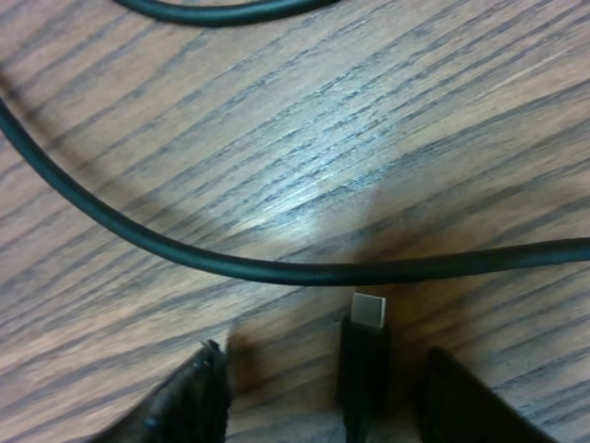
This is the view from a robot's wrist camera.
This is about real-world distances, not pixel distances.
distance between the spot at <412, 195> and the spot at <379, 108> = 2.2 centimeters
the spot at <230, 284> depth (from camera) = 10.4 centimeters
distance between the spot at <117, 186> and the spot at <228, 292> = 4.1 centimeters
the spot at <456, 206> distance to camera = 9.2 centimeters
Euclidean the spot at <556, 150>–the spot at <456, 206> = 2.6 centimeters
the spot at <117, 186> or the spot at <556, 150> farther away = The spot at <117, 186>
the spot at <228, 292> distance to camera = 10.4 centimeters
